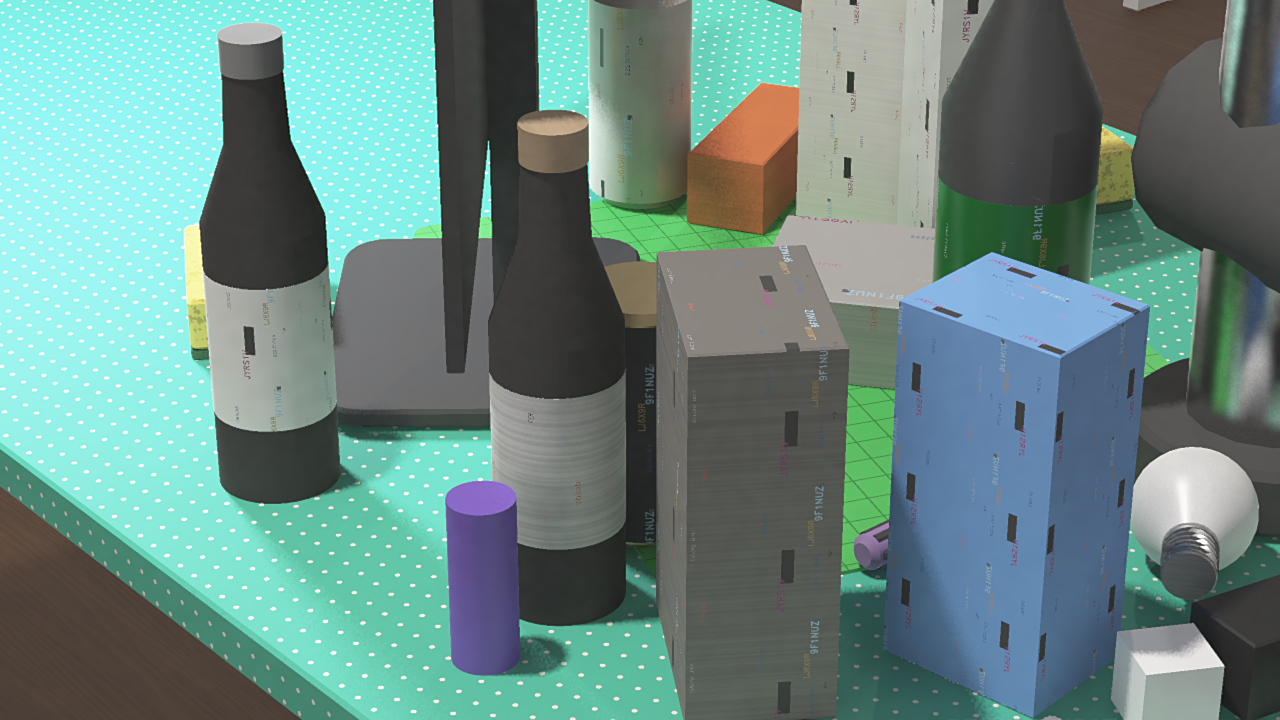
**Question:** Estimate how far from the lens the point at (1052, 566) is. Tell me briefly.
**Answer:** 112 centimetres from the camera.

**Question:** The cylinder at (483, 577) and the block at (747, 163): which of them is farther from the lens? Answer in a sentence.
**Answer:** The block sits farther back.

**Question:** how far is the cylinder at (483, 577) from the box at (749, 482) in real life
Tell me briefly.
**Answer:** Looks like 14 centimetres.

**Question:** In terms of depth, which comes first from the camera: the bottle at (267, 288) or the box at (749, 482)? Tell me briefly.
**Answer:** Closer: the box

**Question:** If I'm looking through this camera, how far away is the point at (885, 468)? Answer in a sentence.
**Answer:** The point at (885, 468) sits about 134 centimetres away.

